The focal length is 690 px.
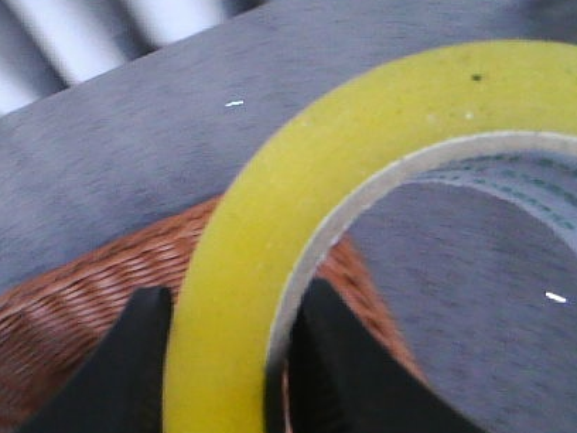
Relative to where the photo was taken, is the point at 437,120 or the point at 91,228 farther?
the point at 91,228

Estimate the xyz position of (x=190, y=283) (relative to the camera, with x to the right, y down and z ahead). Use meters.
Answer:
(-0.014, 0.009, 0.099)

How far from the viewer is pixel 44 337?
17.02 inches

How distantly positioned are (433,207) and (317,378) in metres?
0.382

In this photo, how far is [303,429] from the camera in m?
0.101

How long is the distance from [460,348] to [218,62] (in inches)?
11.60

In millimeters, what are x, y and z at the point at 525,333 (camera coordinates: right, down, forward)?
(135, 66, 416)

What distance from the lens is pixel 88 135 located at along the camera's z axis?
0.554 meters

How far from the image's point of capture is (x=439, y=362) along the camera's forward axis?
1.362ft

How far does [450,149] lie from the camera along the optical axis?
100 mm

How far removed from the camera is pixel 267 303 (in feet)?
0.323

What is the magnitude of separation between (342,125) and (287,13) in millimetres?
502

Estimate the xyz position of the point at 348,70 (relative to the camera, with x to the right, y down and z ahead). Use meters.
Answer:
(0.047, -0.113, 0.532)

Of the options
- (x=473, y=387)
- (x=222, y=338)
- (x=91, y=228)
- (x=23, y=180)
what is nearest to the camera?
(x=222, y=338)

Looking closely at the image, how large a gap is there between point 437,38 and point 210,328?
47.5 centimetres

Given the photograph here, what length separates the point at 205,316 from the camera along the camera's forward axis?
0.323 ft

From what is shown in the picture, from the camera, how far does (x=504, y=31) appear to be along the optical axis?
52.3 cm

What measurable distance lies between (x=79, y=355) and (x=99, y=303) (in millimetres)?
46

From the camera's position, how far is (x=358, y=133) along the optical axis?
0.323ft

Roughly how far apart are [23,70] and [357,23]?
28.0 cm

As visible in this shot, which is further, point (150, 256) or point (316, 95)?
point (316, 95)

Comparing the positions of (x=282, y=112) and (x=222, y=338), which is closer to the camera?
(x=222, y=338)

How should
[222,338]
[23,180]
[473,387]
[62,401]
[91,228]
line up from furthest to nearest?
1. [23,180]
2. [91,228]
3. [473,387]
4. [222,338]
5. [62,401]
